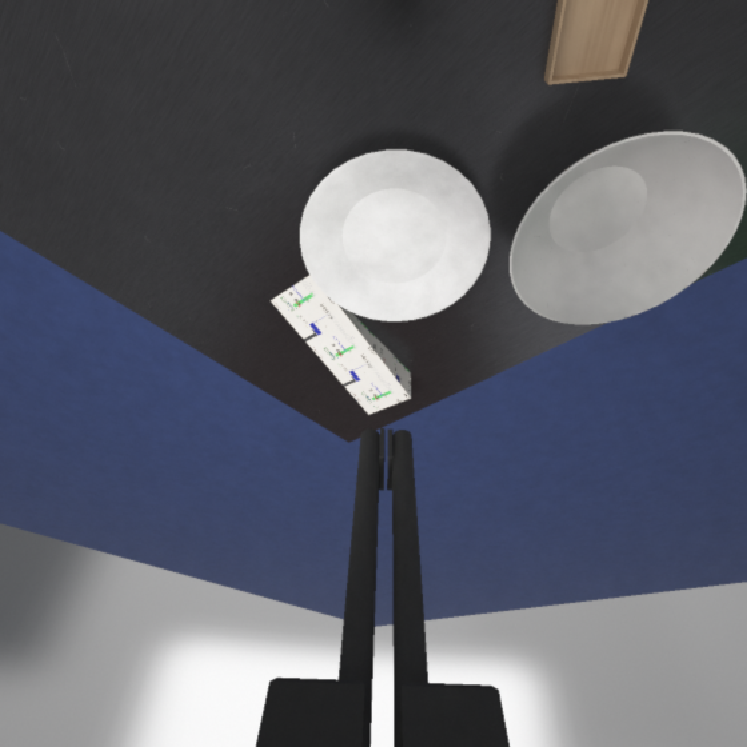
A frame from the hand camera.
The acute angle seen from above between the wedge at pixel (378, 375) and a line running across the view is 53°.
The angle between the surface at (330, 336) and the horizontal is 13°.
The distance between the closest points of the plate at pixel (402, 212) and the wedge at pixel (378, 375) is 0.6 in.
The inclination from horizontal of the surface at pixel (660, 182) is 48°.
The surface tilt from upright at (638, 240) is 42°.
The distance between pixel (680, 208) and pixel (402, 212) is 10.0 in.
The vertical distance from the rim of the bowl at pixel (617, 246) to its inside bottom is 2.4 in.
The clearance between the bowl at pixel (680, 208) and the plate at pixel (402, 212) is 1.3 in.
